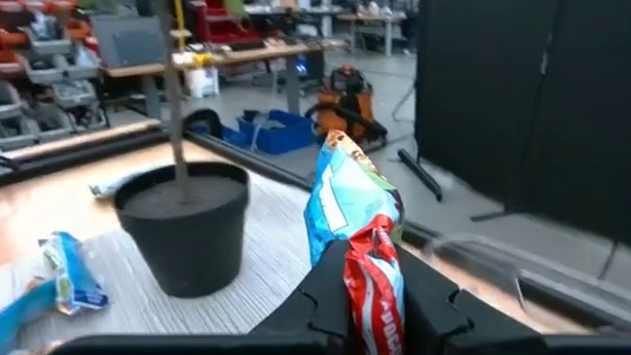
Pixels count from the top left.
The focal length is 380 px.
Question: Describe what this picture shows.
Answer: A gripper holds a colourful crinkly packet over a table with a black plant pot on it, with a cluttered workshop behind.

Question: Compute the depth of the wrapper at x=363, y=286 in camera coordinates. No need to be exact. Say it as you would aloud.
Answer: Eight centimetres.

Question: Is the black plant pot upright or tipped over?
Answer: Upright

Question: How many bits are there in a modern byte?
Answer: Eight bits

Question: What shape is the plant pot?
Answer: It is round and gets narrower toward the bottom.

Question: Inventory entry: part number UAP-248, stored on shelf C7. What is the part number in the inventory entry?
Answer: The part number is UAP-248.

